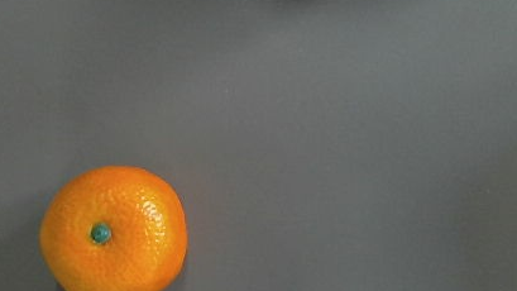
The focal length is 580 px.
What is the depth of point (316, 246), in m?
0.320
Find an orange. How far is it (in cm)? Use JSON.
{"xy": [114, 225], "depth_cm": 27.8}
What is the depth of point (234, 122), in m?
0.336
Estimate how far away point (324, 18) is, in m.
0.341
